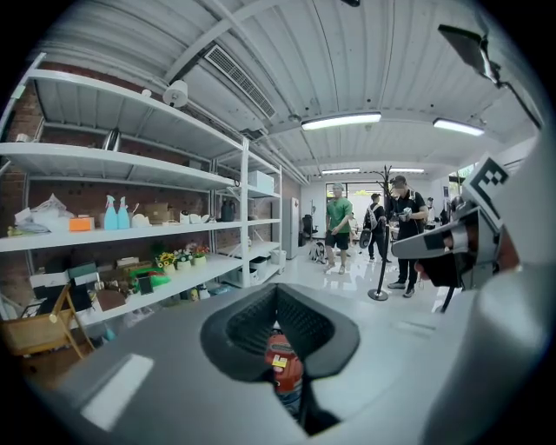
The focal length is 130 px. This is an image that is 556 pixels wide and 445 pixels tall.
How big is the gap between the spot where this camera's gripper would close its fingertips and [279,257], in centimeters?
222.4

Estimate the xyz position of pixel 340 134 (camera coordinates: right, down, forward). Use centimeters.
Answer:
(136.2, -198.0, 235.6)

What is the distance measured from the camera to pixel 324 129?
7.373 ft

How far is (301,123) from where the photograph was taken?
1651 mm

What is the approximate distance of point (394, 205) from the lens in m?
1.287

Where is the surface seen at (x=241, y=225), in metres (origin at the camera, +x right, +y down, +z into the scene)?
(-0.372, 0.002, 1.319)

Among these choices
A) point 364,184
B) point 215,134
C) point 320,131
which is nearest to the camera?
point 215,134

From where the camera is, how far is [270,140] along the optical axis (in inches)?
109.09

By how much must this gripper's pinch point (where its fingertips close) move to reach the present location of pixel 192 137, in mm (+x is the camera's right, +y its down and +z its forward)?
(-813, -878, 860)

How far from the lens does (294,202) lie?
306.8 centimetres

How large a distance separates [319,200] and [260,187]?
4.334 metres

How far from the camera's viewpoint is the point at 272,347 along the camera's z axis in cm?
50.6

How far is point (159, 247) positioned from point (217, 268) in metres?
0.543

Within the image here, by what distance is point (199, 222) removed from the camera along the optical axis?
0.970m

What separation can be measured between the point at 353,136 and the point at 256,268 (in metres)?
3.282

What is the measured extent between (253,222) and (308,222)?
4.321 m

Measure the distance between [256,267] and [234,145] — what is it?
4.701ft

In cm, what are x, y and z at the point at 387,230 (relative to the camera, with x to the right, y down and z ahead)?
(135.3, 6.7, 134.4)

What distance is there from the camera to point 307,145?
297.8cm

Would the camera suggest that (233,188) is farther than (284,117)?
No

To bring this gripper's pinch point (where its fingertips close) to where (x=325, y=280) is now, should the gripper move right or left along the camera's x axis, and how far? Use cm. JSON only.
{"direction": "right", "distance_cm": 77.6}

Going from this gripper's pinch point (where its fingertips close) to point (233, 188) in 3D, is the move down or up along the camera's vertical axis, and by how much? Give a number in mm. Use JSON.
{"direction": "up", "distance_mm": 484}

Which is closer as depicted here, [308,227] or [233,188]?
[233,188]

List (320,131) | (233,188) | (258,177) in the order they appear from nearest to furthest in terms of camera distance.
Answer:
(233,188)
(258,177)
(320,131)

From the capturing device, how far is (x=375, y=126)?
187.3cm

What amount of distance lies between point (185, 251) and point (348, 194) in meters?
5.893
